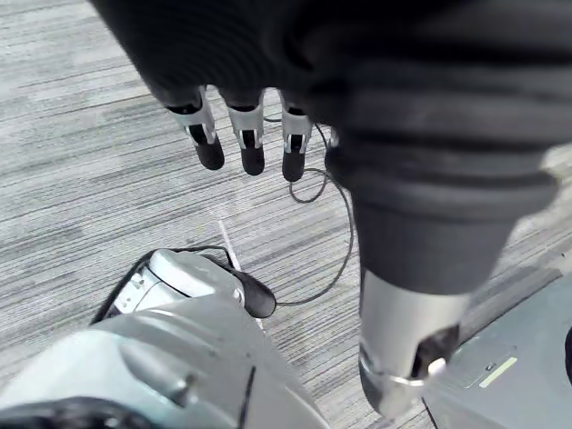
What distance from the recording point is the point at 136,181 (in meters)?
0.593

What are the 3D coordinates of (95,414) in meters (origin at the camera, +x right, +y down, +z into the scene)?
(-0.062, 0.065, 0.088)

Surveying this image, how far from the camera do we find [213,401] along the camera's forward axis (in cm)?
10.1

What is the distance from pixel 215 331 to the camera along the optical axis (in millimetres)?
147

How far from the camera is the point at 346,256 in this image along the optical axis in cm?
63.6

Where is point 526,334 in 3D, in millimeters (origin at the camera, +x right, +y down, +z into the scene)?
(498, 247, 550)

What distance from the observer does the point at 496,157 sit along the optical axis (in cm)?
4.5

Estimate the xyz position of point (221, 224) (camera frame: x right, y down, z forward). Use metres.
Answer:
(-0.143, 0.024, 0.606)

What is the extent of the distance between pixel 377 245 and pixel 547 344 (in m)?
0.683

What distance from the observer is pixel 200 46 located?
64mm

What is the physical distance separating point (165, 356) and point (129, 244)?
529mm

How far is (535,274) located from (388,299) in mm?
924

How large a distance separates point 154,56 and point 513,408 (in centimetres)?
62.1

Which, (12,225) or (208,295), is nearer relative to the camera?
(208,295)

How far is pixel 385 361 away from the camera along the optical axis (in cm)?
8.3

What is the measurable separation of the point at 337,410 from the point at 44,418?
61.5cm

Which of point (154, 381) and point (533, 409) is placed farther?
point (533, 409)

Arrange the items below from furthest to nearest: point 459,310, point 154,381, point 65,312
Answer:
point 65,312 → point 154,381 → point 459,310

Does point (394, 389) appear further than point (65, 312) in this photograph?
No

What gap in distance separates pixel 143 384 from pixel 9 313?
62.1cm

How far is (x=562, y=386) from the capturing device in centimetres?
40.1

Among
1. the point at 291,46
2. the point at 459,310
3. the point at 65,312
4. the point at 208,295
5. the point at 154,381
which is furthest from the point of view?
the point at 65,312

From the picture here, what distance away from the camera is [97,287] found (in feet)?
1.761
